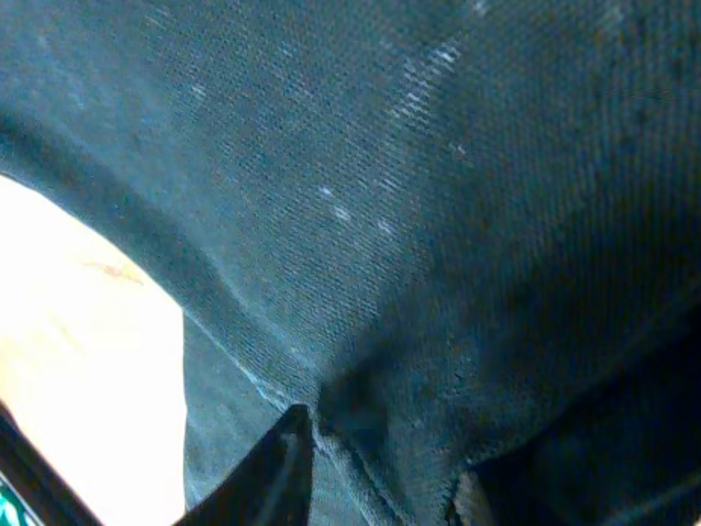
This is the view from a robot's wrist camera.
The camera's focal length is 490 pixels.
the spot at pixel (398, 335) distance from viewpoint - 101 millimeters
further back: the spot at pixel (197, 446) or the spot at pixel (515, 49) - The spot at pixel (197, 446)
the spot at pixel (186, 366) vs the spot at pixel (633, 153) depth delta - 95 millimeters
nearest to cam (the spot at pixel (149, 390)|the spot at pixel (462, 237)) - The spot at pixel (462, 237)
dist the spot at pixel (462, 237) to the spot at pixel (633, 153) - 30 millimeters
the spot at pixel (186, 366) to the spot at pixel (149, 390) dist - 51 millimeters
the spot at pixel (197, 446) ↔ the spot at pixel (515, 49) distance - 157 millimeters
